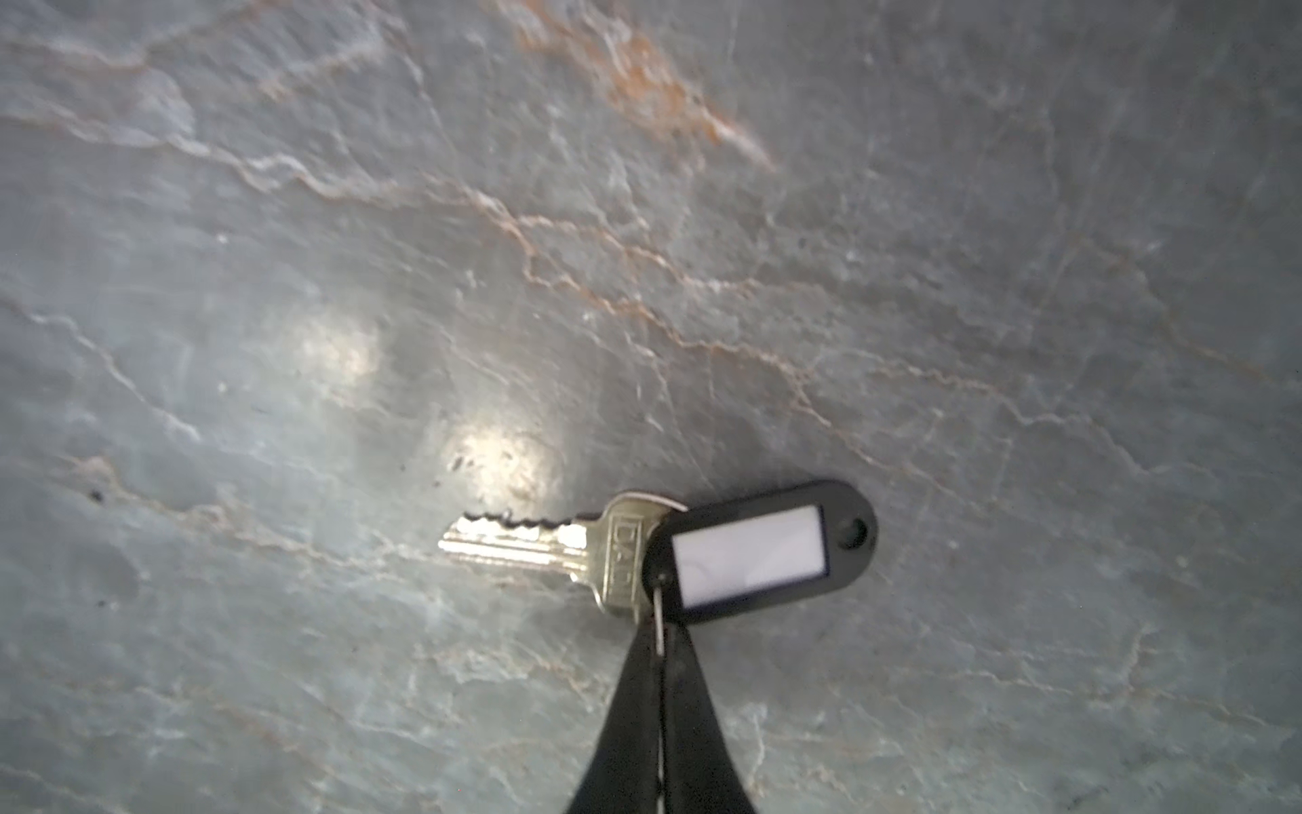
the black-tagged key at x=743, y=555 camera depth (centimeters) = 9
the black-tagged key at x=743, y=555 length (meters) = 0.05
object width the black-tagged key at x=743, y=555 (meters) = 0.02
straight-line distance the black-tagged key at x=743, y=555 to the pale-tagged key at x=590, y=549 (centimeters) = 3
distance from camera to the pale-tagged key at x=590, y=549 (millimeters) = 96
